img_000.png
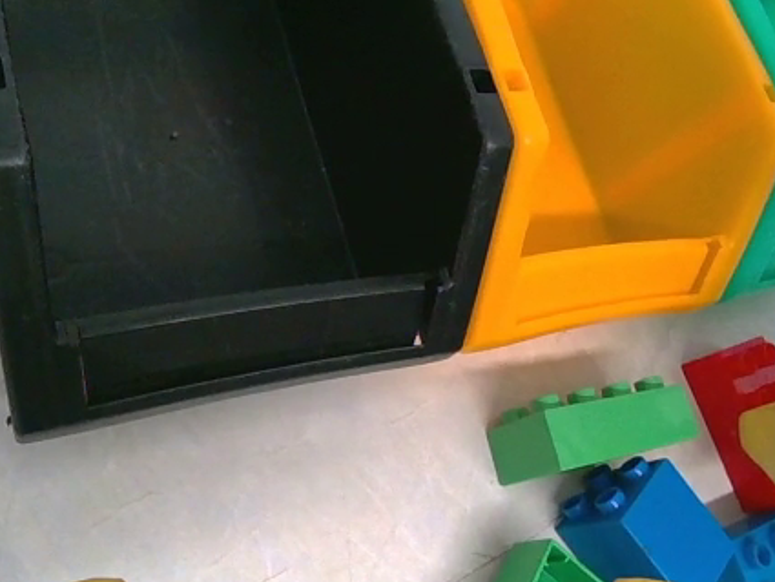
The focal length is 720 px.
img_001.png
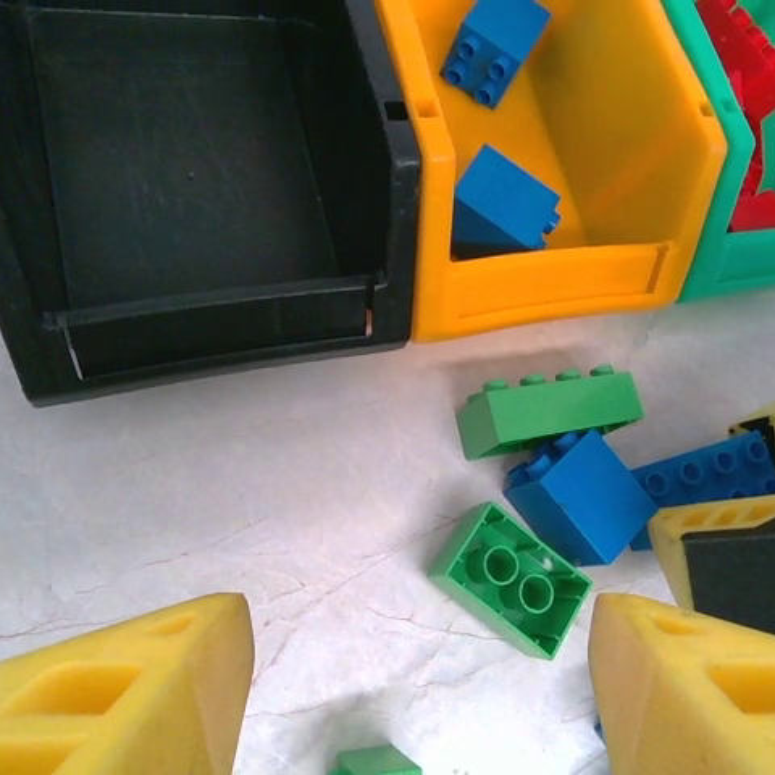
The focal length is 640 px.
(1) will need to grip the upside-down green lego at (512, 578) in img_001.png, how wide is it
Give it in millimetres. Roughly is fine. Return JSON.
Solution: {"value_mm": 35}
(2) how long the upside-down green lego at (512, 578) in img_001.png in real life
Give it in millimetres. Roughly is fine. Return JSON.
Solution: {"value_mm": 51}
